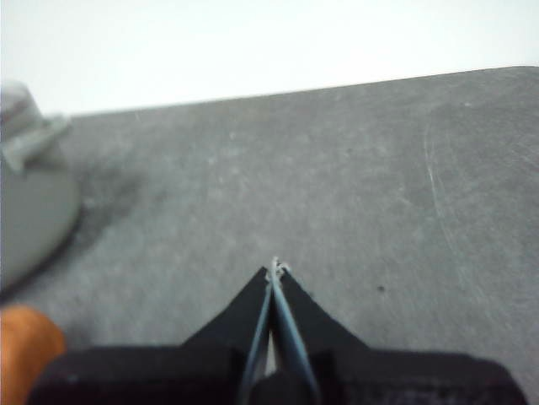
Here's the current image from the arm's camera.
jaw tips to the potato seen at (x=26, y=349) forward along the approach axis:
67 millimeters
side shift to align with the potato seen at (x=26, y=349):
left by 151 millimeters
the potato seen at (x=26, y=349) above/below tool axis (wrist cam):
down by 95 millimeters
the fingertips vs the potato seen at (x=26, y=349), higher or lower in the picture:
higher
